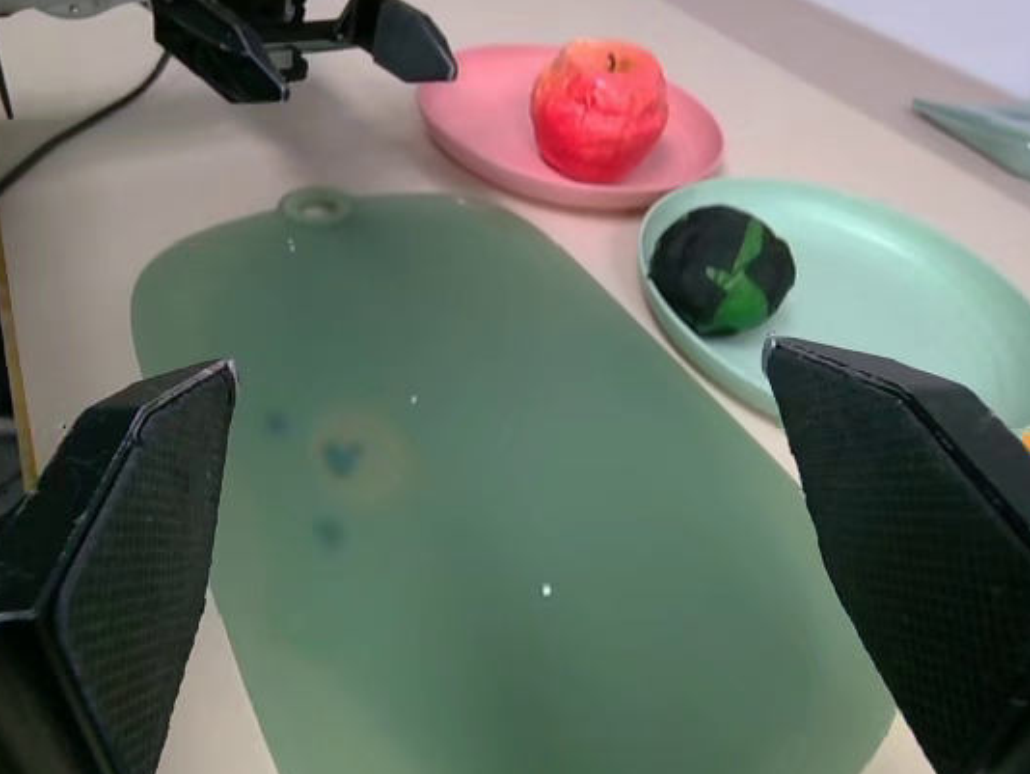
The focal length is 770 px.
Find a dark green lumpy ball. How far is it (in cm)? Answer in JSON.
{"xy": [720, 267], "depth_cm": 32.2}
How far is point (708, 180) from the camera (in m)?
0.426
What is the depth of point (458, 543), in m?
0.256
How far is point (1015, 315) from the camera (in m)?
0.358
